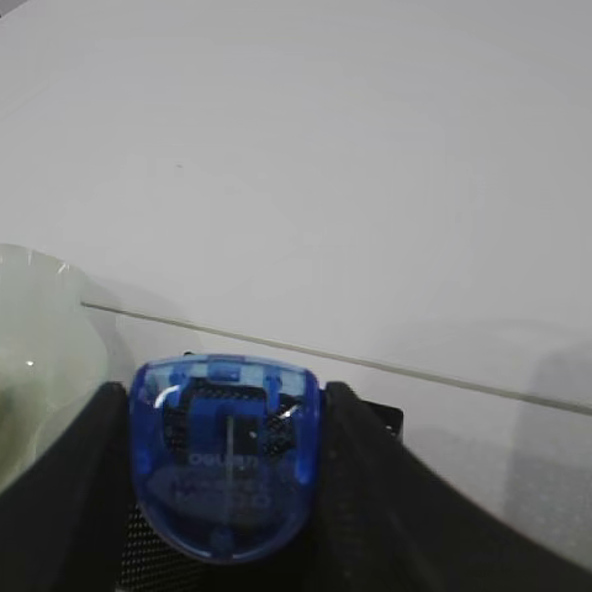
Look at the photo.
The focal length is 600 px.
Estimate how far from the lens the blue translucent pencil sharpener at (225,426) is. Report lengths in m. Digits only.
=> 0.107
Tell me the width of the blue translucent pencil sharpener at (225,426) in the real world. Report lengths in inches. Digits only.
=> 1.3
